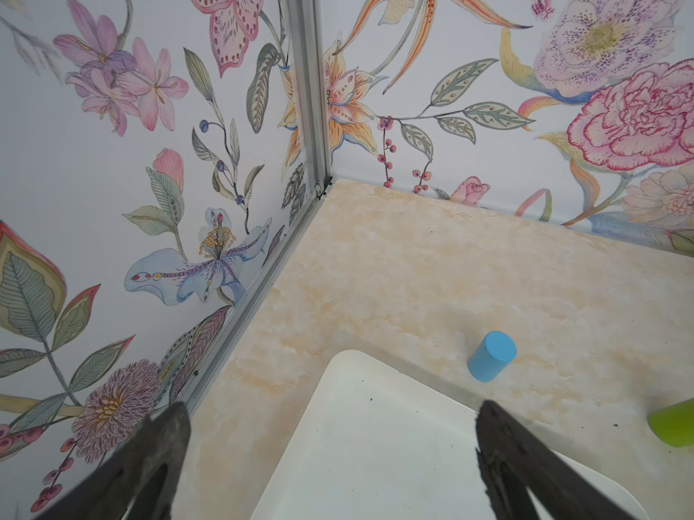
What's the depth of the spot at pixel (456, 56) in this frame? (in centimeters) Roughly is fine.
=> 39 centimeters
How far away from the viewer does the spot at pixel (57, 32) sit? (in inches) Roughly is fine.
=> 7 inches
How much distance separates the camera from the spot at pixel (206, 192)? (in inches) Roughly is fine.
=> 13 inches
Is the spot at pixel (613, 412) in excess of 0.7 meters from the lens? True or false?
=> false
